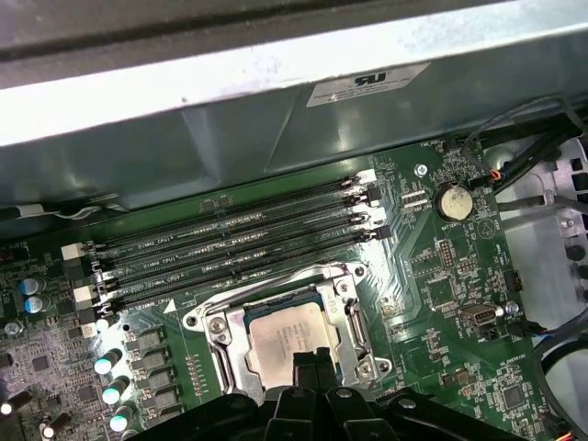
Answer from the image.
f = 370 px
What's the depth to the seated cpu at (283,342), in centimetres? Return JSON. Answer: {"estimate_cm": 18.9}
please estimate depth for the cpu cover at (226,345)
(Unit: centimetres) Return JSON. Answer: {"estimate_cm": 18.9}
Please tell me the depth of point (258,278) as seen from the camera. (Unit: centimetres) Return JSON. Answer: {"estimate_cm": 19.5}
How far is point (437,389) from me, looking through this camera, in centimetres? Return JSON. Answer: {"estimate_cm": 21.0}
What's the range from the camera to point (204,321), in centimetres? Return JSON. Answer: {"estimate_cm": 18.7}
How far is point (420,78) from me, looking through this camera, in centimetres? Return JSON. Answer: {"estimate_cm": 9.9}
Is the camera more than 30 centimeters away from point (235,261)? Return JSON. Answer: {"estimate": false}
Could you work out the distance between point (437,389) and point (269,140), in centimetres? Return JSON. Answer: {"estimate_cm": 17.7}
